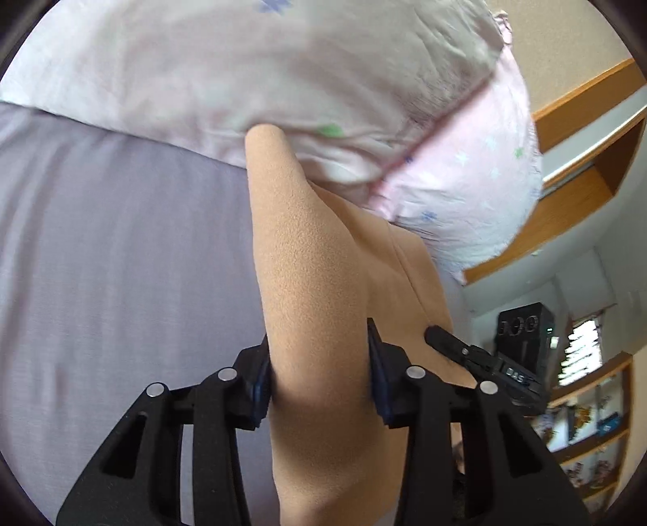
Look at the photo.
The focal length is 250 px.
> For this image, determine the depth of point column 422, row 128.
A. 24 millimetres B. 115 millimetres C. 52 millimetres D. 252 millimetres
D
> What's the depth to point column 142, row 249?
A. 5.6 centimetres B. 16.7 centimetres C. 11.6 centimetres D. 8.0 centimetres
C
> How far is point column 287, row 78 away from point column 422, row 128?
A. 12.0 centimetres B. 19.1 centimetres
B
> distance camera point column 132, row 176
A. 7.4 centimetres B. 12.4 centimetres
B
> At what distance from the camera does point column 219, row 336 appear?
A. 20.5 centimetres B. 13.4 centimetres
B
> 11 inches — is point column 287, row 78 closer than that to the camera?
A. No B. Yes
B
